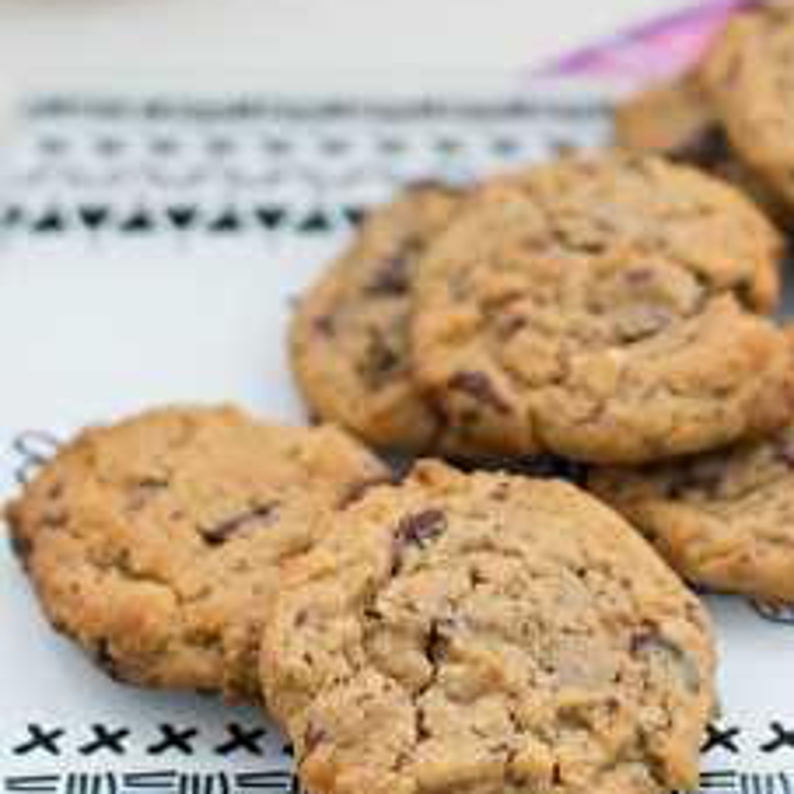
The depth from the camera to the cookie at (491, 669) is 0.69 meters.
